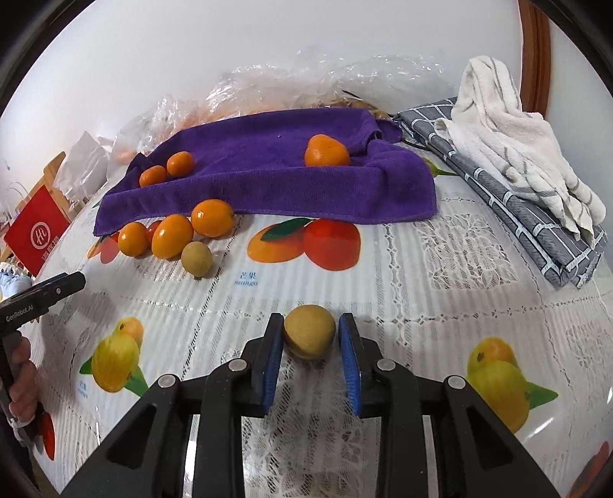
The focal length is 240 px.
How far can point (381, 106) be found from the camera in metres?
0.334

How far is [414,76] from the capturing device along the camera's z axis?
251 millimetres

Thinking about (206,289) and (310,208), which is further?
(310,208)

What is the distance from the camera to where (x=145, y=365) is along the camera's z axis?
4.48 inches

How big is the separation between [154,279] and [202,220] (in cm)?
6.4

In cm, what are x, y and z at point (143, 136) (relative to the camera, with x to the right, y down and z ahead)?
(-34.7, -25.8, 34.5)

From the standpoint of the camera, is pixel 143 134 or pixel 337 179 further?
pixel 143 134

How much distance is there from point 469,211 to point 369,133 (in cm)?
13.0

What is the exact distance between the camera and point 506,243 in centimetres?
15.0

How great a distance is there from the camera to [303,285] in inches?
5.83

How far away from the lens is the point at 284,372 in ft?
0.368

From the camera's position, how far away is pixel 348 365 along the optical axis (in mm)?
80

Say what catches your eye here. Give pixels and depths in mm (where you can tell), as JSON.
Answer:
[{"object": "white towel", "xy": [510, 142]}, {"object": "tan longan", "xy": [196, 259], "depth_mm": 149}, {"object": "grey checked cloth", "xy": [510, 199], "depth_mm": 148}, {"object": "purple towel", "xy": [268, 172], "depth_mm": 174}]

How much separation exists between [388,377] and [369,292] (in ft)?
0.251

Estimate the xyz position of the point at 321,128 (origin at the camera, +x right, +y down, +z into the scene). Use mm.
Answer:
(15, -194, 307)

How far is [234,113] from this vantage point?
1.153ft

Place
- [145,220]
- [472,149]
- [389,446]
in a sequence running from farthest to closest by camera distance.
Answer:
[145,220] → [472,149] → [389,446]

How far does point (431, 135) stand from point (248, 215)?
0.232 metres
